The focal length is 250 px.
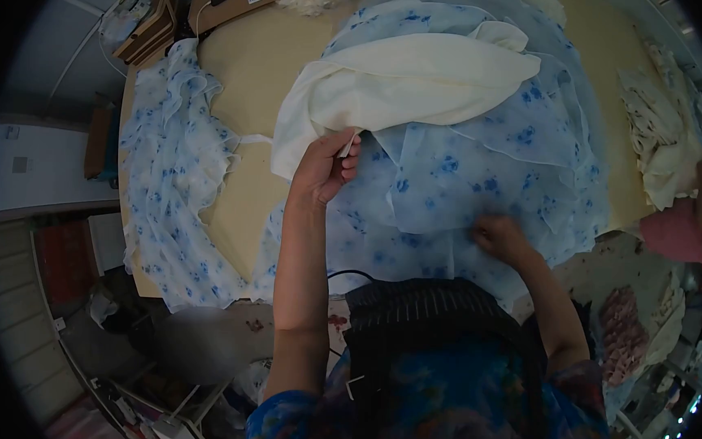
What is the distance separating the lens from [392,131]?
0.379 metres

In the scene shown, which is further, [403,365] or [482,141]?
[482,141]

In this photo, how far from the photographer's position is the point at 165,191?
21.96 inches

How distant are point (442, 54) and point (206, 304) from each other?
0.835 meters

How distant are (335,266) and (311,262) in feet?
0.482

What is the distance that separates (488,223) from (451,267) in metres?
0.106

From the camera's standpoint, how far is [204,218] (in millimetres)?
629

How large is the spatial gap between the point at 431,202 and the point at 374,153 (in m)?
0.131

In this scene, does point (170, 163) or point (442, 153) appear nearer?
point (442, 153)

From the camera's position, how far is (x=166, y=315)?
71.43 inches

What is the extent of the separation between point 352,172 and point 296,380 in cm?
30.6

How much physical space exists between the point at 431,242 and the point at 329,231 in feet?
0.654

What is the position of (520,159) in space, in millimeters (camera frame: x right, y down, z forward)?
(290, -104, 350)

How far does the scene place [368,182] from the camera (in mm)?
399

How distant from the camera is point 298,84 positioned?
0.409 metres

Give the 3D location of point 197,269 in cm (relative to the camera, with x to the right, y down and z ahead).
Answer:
(-44.9, 14.4, 61.8)

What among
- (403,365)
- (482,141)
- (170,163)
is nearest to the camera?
(403,365)

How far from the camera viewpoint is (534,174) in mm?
350

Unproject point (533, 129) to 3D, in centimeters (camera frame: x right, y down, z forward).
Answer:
(29.9, -15.0, 31.0)

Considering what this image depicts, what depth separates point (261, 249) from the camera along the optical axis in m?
0.581

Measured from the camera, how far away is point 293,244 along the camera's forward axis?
346 millimetres

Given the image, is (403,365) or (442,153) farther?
(442,153)

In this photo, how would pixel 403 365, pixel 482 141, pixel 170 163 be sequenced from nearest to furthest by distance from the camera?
pixel 403 365
pixel 482 141
pixel 170 163
